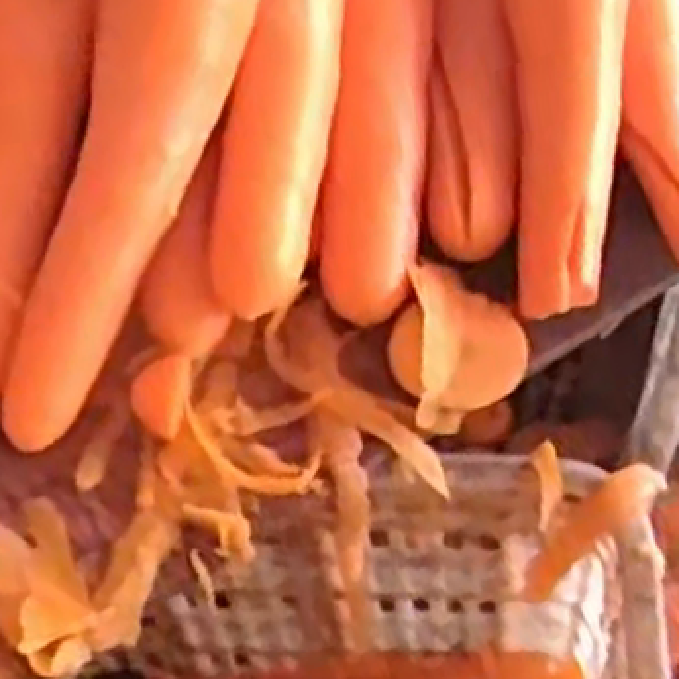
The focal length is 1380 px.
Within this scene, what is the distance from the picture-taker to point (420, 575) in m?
0.644

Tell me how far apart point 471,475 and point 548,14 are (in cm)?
19.1

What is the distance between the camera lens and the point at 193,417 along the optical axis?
522mm

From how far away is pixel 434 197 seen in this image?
21.65 inches

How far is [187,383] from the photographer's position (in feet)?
1.719

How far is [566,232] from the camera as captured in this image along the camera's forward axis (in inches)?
21.02

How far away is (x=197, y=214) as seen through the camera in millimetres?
526

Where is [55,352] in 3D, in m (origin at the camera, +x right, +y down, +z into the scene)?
(-0.102, 0.005, 0.512)

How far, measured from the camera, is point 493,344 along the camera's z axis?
526 millimetres

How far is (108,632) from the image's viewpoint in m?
0.483

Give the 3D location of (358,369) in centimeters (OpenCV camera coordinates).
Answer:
(0.8, 1.2, 53.9)

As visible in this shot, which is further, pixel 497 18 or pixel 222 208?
pixel 497 18

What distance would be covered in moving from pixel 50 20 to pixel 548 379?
0.496 meters

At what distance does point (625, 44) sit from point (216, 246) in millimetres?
193

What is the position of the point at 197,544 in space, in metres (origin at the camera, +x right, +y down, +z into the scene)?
(-0.050, 0.073, 0.498)

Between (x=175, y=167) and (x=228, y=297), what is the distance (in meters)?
0.051

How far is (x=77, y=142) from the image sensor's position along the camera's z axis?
20.35 inches

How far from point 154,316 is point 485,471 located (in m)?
0.149

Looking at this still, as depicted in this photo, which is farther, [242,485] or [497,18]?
[497,18]

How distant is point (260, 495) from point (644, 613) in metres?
0.155
